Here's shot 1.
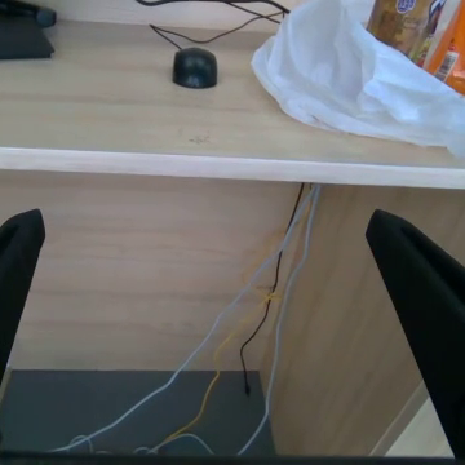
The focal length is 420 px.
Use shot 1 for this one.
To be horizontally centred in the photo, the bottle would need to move left.
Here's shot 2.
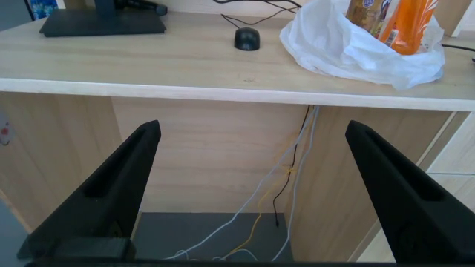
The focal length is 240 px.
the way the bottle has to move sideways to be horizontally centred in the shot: left.
